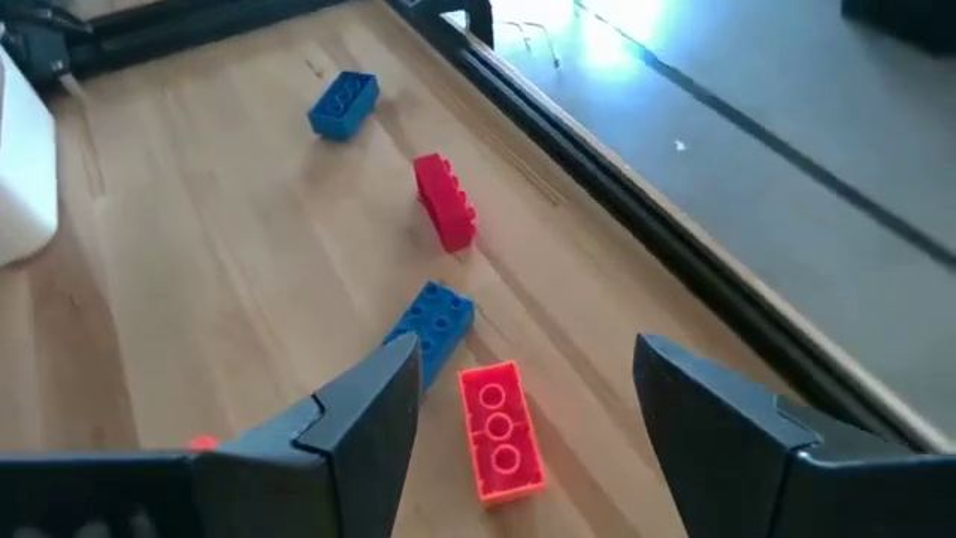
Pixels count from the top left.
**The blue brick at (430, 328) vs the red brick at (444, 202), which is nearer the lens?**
The blue brick

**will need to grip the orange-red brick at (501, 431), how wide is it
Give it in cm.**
Around 3.3 centimeters

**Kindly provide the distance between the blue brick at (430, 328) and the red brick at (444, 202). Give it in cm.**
Around 8.9 centimeters

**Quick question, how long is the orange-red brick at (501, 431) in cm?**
Around 6.6 centimeters

